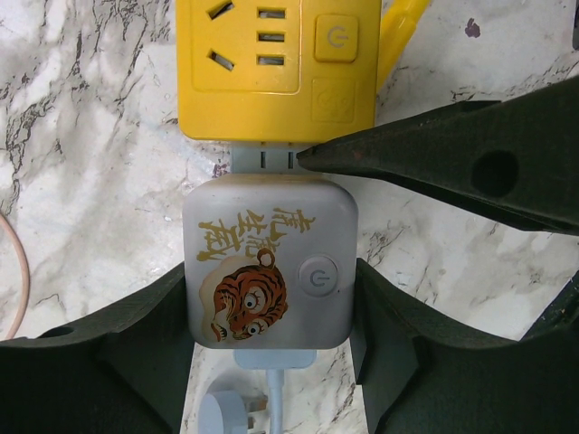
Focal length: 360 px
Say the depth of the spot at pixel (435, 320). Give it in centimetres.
Depth: 8.3 cm.
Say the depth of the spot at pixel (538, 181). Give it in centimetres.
Depth: 5.0 cm.
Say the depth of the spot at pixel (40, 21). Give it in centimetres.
Depth: 17.4 cm.
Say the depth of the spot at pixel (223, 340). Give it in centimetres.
Depth: 11.8 cm.
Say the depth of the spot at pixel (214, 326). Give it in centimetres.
Depth: 11.7 cm.
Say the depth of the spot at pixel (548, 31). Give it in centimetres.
Depth: 18.5 cm.
